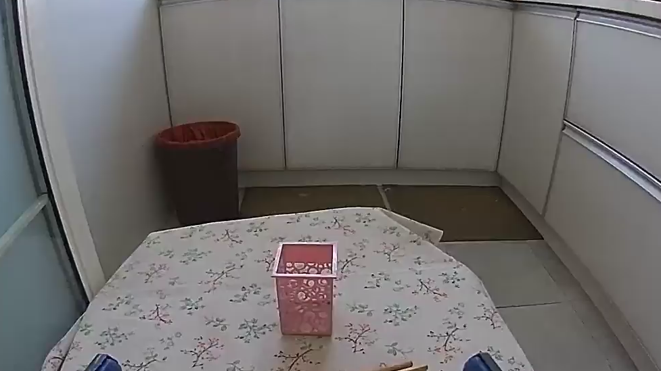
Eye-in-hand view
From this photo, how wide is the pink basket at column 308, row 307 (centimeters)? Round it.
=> 7 cm
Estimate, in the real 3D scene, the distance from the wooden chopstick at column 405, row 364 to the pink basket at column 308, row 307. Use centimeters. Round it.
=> 14 cm
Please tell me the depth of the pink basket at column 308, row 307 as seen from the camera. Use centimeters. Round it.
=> 51 cm
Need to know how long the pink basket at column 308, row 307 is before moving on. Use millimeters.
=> 120 mm
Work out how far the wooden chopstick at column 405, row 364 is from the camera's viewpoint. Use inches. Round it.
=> 19 in
